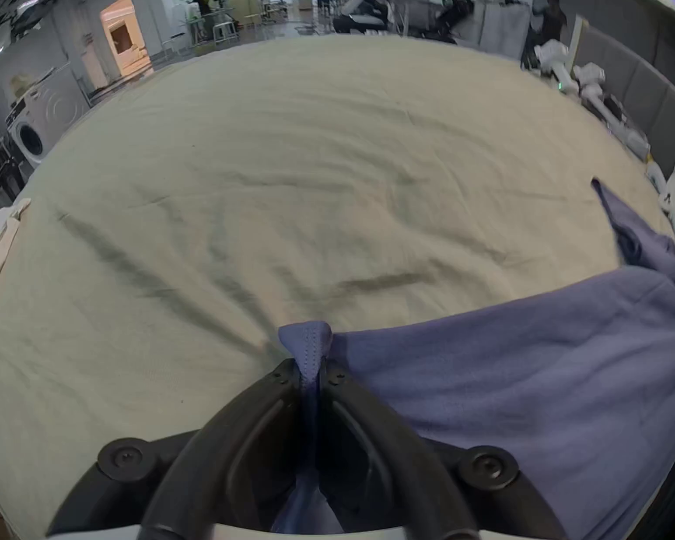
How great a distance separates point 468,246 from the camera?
134 millimetres

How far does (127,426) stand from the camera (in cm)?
7.8

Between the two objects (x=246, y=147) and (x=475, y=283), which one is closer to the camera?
(x=475, y=283)

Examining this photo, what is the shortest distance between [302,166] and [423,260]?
10.7 centimetres

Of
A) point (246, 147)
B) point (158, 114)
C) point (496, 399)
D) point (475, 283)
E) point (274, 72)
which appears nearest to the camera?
point (496, 399)

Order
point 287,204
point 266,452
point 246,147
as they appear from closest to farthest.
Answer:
point 266,452, point 287,204, point 246,147

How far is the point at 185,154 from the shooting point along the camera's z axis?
18.5 cm

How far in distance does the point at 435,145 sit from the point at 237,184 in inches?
6.46

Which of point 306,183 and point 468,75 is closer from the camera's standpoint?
point 306,183

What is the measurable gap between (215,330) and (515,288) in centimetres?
16.3

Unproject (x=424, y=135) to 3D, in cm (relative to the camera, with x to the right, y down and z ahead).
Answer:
(8.1, -11.9, 19.4)

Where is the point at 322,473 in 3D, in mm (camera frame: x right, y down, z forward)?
(-4, 83, 80)

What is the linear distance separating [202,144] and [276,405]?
230 mm

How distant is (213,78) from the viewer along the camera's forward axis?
0.32 metres

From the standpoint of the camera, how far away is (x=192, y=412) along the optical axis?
88mm

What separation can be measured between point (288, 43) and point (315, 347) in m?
0.73

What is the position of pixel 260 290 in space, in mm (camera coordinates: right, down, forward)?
(-38, 10, 119)

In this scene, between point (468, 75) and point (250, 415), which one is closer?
point (250, 415)

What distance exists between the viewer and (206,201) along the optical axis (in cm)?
15.2

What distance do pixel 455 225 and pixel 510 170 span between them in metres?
0.11

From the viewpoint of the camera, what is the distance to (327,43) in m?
0.44

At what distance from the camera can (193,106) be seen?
0.25 m

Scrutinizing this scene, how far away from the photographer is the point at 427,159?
0.574 ft
